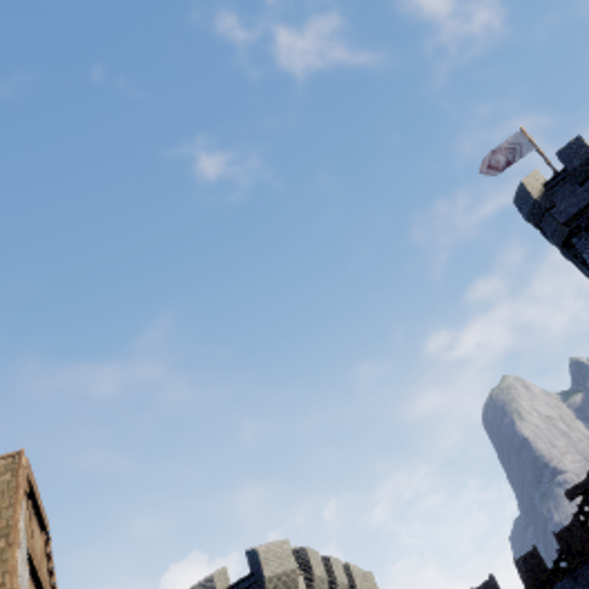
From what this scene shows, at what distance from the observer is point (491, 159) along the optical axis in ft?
107

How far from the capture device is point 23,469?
14.4m

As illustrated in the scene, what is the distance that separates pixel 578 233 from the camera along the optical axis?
27785mm

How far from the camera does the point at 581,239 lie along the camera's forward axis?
90.7 ft

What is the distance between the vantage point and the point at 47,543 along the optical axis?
17075 mm
